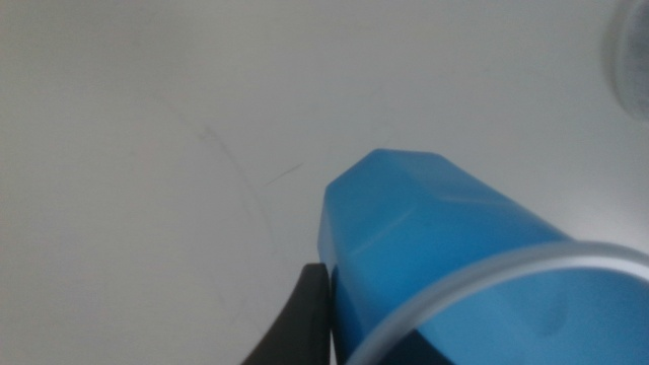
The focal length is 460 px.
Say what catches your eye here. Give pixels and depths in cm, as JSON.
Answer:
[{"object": "mat", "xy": [632, 51], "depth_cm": 23.1}, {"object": "cup", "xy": [445, 252], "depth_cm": 18.4}]

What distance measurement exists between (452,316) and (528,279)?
4.0cm

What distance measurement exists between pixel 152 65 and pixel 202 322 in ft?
0.43

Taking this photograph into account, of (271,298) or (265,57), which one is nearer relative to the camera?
(265,57)

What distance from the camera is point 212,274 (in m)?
0.23

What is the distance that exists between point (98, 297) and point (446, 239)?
17.1 cm

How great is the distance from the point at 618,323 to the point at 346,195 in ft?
0.42

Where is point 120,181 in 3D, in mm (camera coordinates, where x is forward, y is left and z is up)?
(216, 98, 1)

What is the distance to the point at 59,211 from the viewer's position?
215 millimetres

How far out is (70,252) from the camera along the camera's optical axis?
8.71 inches

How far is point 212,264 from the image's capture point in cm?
23.3

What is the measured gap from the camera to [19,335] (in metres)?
0.23

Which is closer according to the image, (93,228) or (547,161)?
(93,228)

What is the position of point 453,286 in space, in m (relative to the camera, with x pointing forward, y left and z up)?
(0.159, -0.043, -0.035)

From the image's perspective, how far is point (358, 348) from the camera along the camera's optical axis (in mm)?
88

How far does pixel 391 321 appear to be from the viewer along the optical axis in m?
0.09

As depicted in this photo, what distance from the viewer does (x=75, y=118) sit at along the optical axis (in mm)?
205

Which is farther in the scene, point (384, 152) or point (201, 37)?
point (384, 152)
